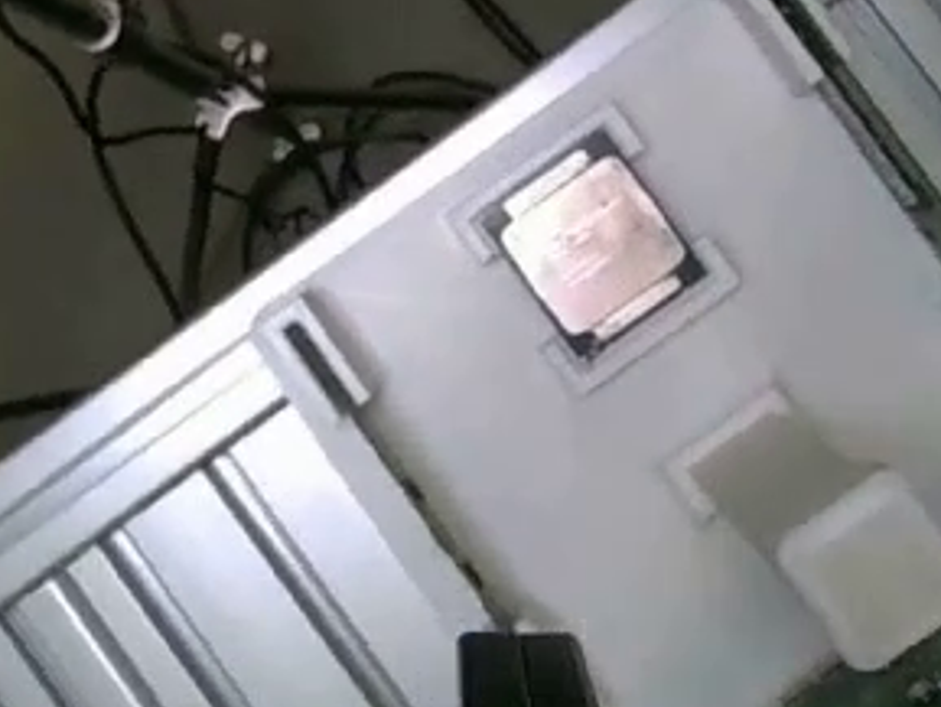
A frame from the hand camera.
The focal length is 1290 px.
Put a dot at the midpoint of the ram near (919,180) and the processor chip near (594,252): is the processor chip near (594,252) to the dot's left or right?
left
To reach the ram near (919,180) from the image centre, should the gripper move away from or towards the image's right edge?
towards
